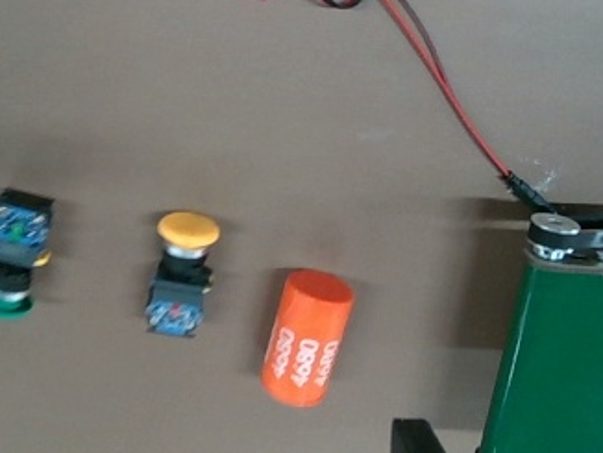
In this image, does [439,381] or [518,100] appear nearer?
[518,100]

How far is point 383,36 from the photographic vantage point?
0.44 meters

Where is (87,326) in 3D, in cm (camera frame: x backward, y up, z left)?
(-50.2, -7.0, 15.2)

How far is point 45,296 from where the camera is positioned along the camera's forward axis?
489mm

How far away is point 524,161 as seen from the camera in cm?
49.2

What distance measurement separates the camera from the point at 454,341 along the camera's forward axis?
21.43 inches

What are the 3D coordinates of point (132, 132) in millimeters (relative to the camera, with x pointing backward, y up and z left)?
(-449, 60, 109)

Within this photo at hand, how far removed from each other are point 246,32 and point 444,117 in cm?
14.0

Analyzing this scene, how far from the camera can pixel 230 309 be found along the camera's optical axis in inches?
20.13

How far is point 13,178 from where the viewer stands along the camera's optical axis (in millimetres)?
451

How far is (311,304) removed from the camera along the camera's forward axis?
468 millimetres

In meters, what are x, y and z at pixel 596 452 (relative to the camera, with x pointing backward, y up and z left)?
(-0.507, -0.148, -0.193)

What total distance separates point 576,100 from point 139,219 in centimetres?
29.7

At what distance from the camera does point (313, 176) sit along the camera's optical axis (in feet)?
1.57

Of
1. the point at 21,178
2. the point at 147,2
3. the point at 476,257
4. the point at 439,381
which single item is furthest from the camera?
the point at 439,381

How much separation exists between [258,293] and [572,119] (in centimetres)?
24.0

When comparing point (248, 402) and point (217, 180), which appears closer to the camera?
point (217, 180)

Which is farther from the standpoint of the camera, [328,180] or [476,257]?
[476,257]

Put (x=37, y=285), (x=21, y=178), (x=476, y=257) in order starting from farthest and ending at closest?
1. (x=476, y=257)
2. (x=37, y=285)
3. (x=21, y=178)

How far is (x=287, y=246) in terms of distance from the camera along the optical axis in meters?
0.50

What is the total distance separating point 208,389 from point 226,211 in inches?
5.60

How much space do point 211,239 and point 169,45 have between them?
0.12 metres

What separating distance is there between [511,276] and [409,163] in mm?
117
